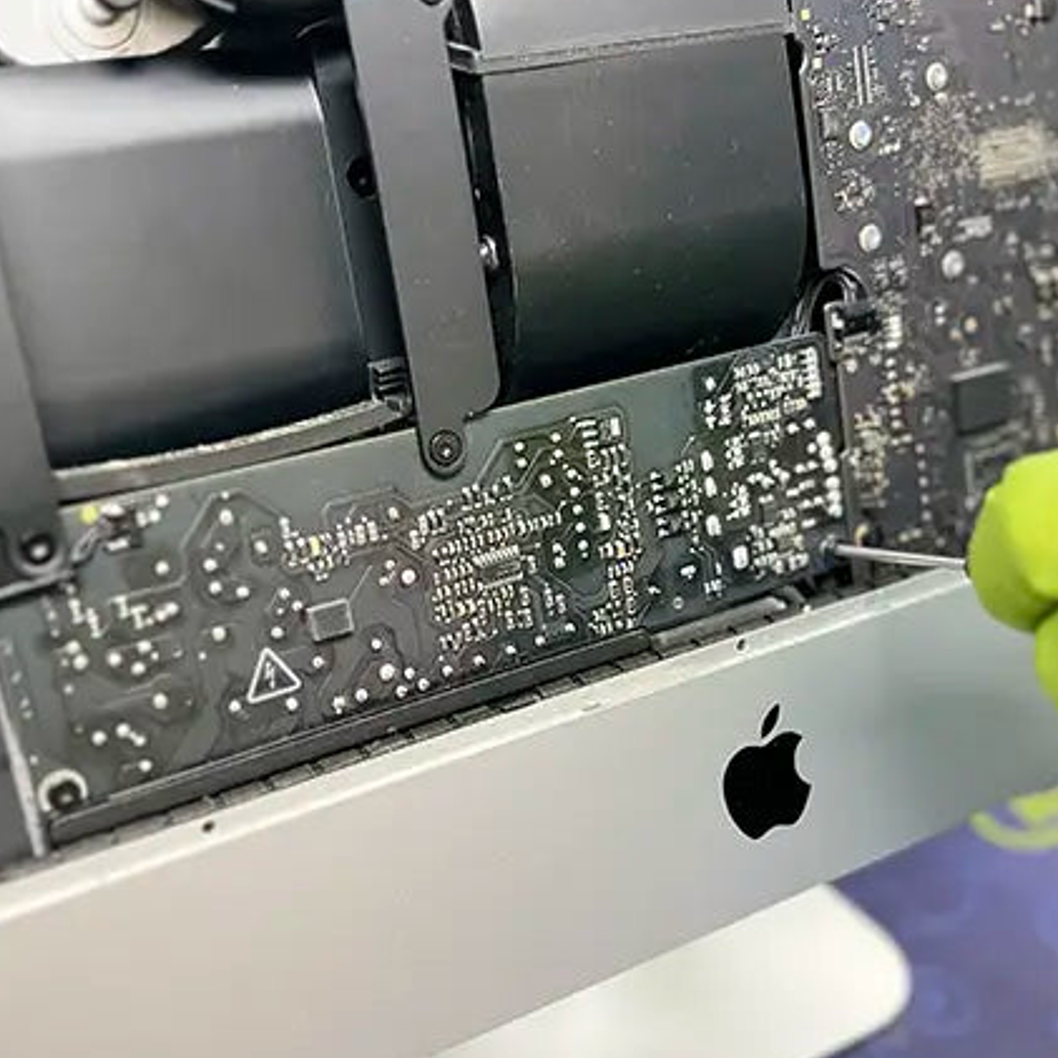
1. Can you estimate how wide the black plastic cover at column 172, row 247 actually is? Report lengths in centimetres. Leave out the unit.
9
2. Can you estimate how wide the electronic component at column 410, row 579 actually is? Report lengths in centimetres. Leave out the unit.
6
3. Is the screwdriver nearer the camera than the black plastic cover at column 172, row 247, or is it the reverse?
black plastic cover
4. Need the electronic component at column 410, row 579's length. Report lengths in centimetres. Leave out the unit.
20
